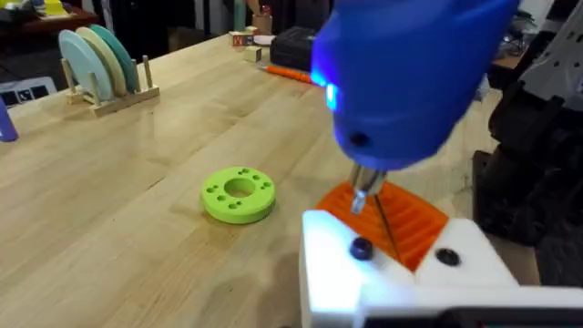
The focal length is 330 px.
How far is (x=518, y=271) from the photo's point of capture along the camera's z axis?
1.203 ft

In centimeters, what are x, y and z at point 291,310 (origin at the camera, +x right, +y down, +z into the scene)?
(0.2, 13.0, 30.1)

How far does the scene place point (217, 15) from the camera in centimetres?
260.2

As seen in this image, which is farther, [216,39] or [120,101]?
[216,39]

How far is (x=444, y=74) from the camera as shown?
7.0cm

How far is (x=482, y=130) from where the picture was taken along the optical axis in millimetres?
644

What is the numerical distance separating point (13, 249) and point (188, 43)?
7.521 feet

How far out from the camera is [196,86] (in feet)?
2.204

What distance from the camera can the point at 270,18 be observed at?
0.982 m

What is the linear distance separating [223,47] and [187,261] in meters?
0.696

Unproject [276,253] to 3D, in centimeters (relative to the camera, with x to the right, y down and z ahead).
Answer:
(-1.3, 9.1, 35.1)

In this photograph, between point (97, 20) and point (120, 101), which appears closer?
point (120, 101)

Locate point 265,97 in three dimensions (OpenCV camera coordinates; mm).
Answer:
(-47, -141, 665)

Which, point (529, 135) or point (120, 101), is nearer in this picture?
point (529, 135)

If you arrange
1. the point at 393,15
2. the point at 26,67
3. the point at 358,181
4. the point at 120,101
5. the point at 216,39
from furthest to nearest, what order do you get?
1. the point at 26,67
2. the point at 216,39
3. the point at 120,101
4. the point at 358,181
5. the point at 393,15

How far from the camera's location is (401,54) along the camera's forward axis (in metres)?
0.069

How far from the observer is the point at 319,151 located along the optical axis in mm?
520

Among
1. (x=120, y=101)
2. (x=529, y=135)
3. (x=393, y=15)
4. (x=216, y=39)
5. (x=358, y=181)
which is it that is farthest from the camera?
(x=216, y=39)

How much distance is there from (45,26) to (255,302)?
1470mm

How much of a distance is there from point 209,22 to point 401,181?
96.83 inches

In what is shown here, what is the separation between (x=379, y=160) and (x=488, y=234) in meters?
0.398

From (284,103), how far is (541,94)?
1.341 ft

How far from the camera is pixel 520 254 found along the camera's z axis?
0.387 metres
